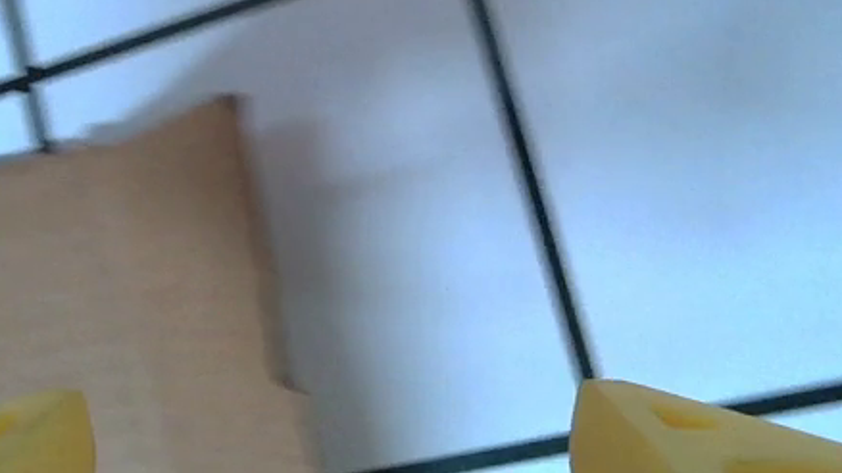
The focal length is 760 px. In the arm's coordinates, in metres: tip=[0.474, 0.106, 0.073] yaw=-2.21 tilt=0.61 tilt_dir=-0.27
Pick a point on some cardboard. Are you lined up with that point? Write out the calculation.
Cardboard: pixel (102, 272)
Going straight down, the gripper lands at: (400, 347)
Error right in the picture: about -0.064 m
Error up in the picture: about 0.014 m
Picture right, in the arm's axes = (cos(yaw), sin(yaw)) = (cos(-2.21), sin(-2.21)) = (-0.597, -0.803)
Picture up, in the arm's axes = (-sin(yaw), cos(yaw)) = (0.803, -0.597)
Move = error right * picture right + error up * picture up = -0.064 * (-0.597, -0.803) + 0.014 * (0.803, -0.597) = (0.049, 0.043) m
Target = tip + move = (0.474, 0.106) + (0.049, 0.043) = (0.523, 0.149) m
Distance to move = sqrt(0.049^2 + 0.043^2) = 0.065 m
Lined up (within 0.02 m)? 0.065 >= 0.02, so no
